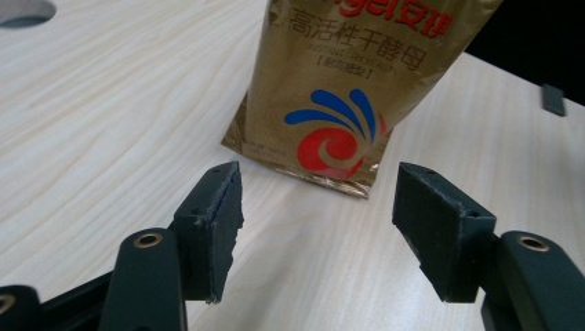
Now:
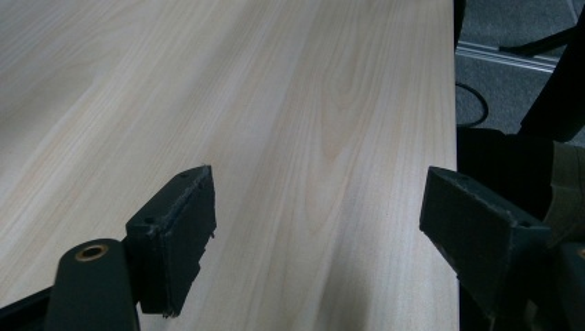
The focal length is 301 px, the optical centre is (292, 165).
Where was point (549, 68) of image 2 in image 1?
out of view
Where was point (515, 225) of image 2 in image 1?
on the gripper
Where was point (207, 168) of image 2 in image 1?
on the gripper
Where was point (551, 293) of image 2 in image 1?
on the gripper
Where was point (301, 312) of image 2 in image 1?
out of view
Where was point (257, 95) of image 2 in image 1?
out of view
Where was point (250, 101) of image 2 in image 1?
out of view
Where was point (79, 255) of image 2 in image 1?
on the gripper
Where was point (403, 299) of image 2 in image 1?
out of view
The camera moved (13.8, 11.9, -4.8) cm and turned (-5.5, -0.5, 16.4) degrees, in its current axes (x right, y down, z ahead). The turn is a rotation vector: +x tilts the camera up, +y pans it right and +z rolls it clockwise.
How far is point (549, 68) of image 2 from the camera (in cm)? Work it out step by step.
In image 1: out of view, so can't triangulate
Depth ≈ 115.1 cm
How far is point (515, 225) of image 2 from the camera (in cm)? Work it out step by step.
In image 1: it moves with the camera, so can't triangulate
Depth ≈ 6.5 cm
